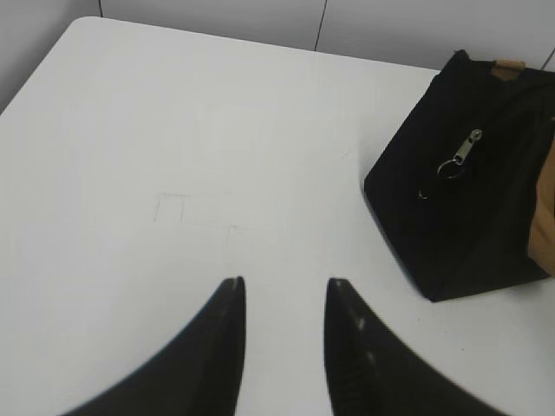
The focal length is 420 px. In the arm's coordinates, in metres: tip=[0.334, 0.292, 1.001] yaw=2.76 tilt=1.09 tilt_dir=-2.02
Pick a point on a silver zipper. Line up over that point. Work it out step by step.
Silver zipper: pixel (464, 155)
Where the gripper would land: below the picture
Gap right in the picture: about 0.167 m
Gap up in the picture: about 0.210 m
Picture right, in the arm's axes = (cos(yaw), sin(yaw)) = (cos(2.76), sin(2.76)) = (-0.928, 0.372)
Picture up, in the arm's axes = (-sin(yaw), cos(yaw)) = (-0.372, -0.928)
Move = gap right * picture right + gap up * picture up = 0.167 * (-0.928, 0.372) + 0.210 * (-0.372, -0.928) = (-0.233, -0.133) m
New position = tip + move = (0.334, 0.292) + (-0.233, -0.133) = (0.101, 0.159) m
Distance to move = sqrt((-0.233)^2 + (-0.133)^2) = 0.268 m
Already lined up (within 0.02 m)? 0.268 >= 0.02, so no
